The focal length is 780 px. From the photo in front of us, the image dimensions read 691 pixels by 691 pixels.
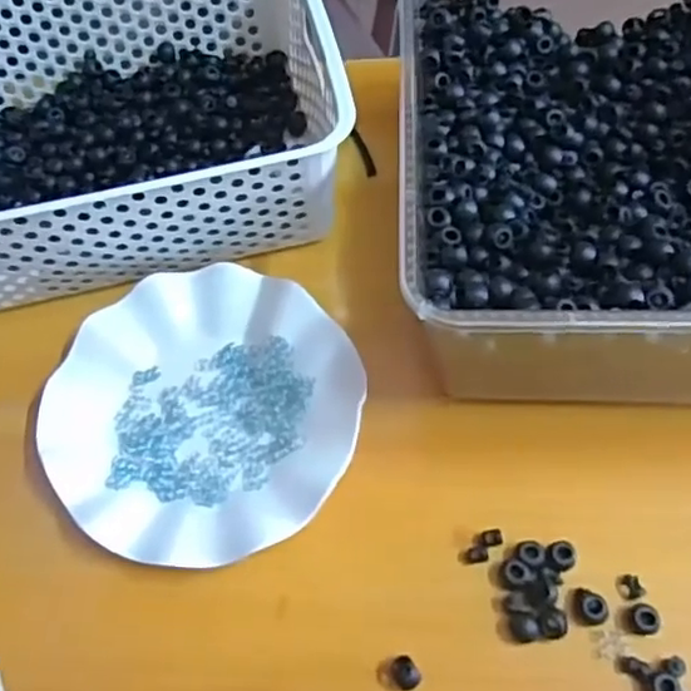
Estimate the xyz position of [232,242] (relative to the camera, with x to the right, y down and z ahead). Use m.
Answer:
(-0.074, -0.068, 0.505)

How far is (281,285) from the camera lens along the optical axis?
49.7cm

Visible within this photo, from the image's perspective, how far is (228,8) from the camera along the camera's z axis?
562 millimetres

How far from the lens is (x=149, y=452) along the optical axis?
46.6cm

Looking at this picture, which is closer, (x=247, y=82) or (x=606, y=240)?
(x=606, y=240)

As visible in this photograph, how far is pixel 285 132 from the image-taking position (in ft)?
1.88

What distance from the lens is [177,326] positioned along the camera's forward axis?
0.50m

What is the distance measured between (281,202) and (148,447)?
0.17 metres

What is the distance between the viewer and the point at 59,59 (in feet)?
1.85

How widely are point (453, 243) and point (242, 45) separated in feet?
0.89

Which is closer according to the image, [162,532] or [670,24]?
[162,532]

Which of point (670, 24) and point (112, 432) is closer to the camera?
point (112, 432)

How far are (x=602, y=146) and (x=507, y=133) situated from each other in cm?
6.2

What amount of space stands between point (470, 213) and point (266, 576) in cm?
23.3

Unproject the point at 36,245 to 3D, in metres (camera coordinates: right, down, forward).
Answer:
(-0.185, -0.060, 0.459)

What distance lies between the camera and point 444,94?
0.50m

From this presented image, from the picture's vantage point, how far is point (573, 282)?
41.3 cm

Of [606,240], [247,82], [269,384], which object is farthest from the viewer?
[247,82]

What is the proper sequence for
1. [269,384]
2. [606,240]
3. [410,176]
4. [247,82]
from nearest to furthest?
1. [410,176]
2. [606,240]
3. [269,384]
4. [247,82]

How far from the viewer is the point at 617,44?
20.62 inches

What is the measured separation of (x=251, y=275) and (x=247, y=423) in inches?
3.77

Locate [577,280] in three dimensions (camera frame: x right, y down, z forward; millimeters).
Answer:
(121, -35, 413)

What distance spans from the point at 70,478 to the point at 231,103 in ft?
0.96
